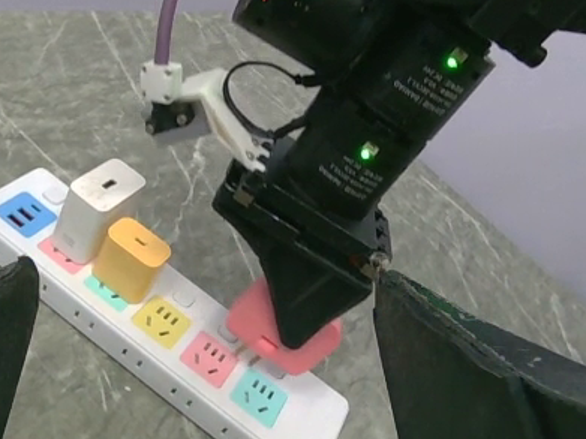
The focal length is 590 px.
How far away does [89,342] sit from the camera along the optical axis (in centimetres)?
39.5

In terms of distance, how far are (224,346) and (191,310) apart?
0.117 ft

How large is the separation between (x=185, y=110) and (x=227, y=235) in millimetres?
248

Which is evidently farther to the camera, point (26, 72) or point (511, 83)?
point (511, 83)

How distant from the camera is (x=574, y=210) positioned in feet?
2.608

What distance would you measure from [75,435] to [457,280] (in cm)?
46.7

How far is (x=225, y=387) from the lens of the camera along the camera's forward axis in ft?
1.282

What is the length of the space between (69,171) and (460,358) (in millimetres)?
460

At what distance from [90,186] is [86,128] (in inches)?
7.27

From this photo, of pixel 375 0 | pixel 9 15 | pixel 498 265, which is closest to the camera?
pixel 375 0

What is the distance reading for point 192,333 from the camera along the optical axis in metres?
0.408

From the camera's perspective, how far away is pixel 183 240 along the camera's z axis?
1.673 ft

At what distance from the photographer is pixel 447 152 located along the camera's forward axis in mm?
868

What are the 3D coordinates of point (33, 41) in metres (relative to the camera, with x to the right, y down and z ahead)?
(-0.282, -0.194, 0.607)

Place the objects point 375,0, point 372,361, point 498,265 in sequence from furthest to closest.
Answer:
point 498,265 > point 372,361 > point 375,0

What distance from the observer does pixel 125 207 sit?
40.0 centimetres

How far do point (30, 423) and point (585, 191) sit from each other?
0.705 m

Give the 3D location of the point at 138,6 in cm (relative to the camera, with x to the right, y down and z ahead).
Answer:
(-21.0, -28.9, 77.3)

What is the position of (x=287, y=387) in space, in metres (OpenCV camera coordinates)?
(-0.005, 0.118, 0.417)

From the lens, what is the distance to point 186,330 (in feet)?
1.337

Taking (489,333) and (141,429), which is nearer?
(489,333)

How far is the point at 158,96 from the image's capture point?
29.6cm

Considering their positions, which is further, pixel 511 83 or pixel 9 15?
pixel 511 83
